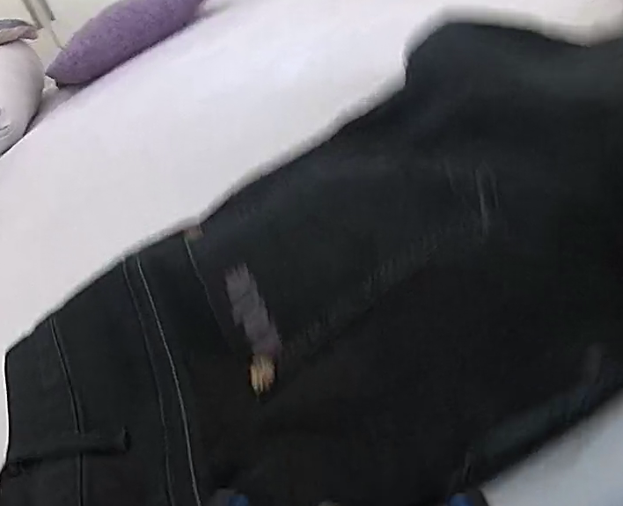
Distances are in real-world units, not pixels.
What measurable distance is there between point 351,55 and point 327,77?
0.186 ft

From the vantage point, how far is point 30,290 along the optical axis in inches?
16.71

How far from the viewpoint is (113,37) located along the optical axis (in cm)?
106.5

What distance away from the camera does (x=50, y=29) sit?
2.694 metres

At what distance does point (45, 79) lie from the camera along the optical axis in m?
1.188

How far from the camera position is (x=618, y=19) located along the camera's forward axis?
0.438 m

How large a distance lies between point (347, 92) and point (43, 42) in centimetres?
290.6

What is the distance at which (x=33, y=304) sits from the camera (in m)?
0.402

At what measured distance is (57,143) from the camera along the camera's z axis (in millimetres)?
777

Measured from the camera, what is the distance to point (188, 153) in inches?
19.88

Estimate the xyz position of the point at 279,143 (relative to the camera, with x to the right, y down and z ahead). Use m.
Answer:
(-0.027, -0.092, 0.445)

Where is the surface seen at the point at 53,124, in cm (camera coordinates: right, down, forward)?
(-47.8, -25.8, 91.1)

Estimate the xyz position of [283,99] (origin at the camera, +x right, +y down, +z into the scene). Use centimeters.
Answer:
(-2.9, -15.5, 52.4)

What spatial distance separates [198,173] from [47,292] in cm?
16.2

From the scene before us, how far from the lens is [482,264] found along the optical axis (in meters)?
0.161
